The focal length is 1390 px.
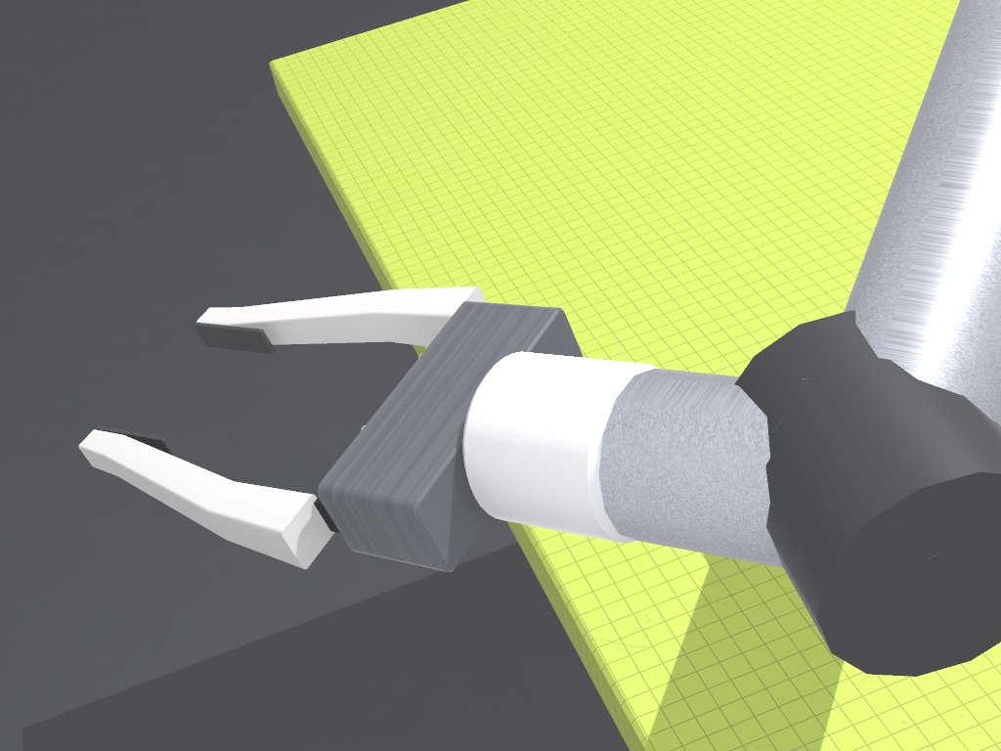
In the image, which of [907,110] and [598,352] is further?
[907,110]

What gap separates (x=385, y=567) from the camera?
1526mm

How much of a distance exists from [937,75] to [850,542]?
0.514ft

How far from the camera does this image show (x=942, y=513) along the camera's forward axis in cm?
31.4

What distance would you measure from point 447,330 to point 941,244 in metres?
0.163

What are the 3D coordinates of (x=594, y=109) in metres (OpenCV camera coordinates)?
(0.060, -0.168, 0.882)

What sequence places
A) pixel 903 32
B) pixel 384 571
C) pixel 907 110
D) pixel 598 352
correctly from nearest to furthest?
pixel 598 352
pixel 907 110
pixel 903 32
pixel 384 571

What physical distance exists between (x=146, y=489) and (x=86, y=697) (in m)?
1.064

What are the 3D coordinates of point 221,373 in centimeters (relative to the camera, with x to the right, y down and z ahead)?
(-37.8, -0.3, 188.7)

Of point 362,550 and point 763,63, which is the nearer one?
point 362,550

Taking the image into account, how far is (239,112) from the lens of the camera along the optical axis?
8.380ft

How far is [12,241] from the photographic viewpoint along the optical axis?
2309 mm

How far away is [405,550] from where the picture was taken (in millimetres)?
411

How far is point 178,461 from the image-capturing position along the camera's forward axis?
468 millimetres

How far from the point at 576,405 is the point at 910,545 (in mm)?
103

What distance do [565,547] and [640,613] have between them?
5.0cm

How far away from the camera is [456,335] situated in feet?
1.476

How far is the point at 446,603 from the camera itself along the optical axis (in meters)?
1.466

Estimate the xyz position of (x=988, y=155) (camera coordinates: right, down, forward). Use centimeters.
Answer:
(12.8, -5.8, 36.7)

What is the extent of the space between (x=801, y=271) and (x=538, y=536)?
215 millimetres

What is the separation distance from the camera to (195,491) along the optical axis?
450mm

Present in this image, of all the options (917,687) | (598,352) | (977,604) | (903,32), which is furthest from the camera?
(903,32)

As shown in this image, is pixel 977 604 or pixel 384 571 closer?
pixel 977 604
